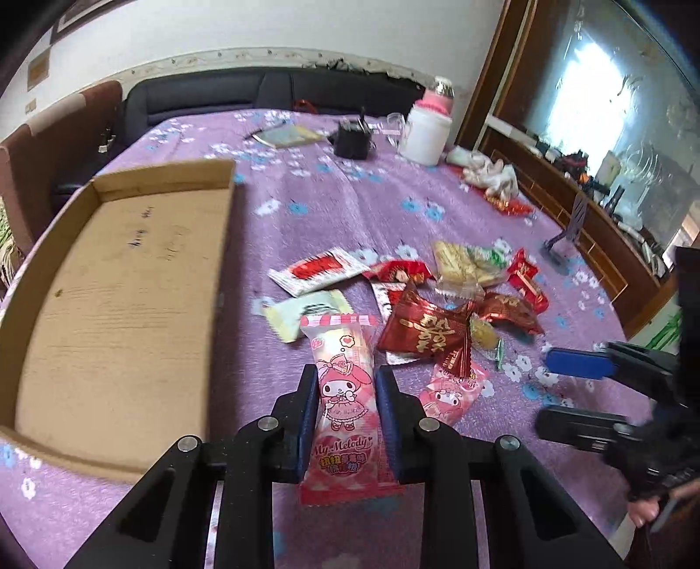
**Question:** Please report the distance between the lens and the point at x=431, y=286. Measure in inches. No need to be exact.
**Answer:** About 9 in

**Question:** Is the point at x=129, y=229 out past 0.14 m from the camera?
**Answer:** Yes

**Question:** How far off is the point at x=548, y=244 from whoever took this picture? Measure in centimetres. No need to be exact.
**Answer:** About 36 cm

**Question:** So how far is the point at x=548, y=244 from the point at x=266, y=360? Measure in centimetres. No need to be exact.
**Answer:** About 47 cm

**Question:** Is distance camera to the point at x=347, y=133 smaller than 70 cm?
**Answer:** Yes

